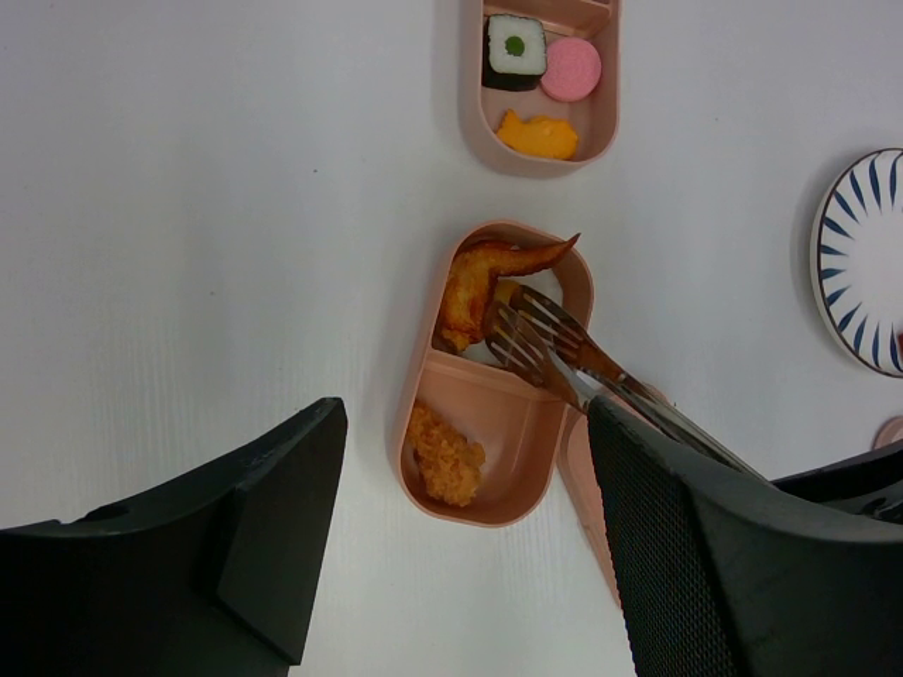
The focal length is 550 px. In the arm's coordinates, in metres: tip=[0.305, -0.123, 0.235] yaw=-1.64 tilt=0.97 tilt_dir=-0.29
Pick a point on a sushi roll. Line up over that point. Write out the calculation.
Sushi roll: pixel (512, 38)
Going straight down, the gripper lands at: (362, 390)
Offset right in the image ≈ 0.090 m
Offset up in the image ≈ 0.232 m
Image right, in the arm's axes = (cos(yaw), sin(yaw)) = (cos(-1.64), sin(-1.64)) = (-0.069, -0.998)
Image up, in the arm's axes = (-sin(yaw), cos(yaw)) = (0.998, -0.069)
Move = offset right × image right + offset up × image up = 0.090 × (-0.069, -0.998) + 0.232 × (0.998, -0.069) = (0.225, -0.106) m
Goal = tip + move = (0.305, -0.123) + (0.225, -0.106) = (0.530, -0.229) m
Length of the move = √(0.225² + (-0.106)²) = 0.249 m
Lined up before the move (within 0.02 m)? 0.249 ≥ 0.02, so no
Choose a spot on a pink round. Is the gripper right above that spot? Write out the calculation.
Pink round: pixel (572, 76)
Going straight down, the gripper lands at: (362, 390)
Offset right in the image ≈ 0.136 m
Offset up in the image ≈ 0.216 m
Image right, in the arm's axes = (cos(yaw), sin(yaw)) = (cos(-1.64), sin(-1.64)) = (-0.069, -0.998)
Image up, in the arm's axes = (-sin(yaw), cos(yaw)) = (0.998, -0.069)
Move = offset right × image right + offset up × image up = 0.136 × (-0.069, -0.998) + 0.216 × (0.998, -0.069) = (0.206, -0.151) m
Goal = tip + move = (0.305, -0.123) + (0.206, -0.151) = (0.511, -0.274) m
Length of the move = √(0.206² + (-0.151)²) = 0.255 m
Lined up (within 0.02 m)? 0.255 ≥ 0.02, so no
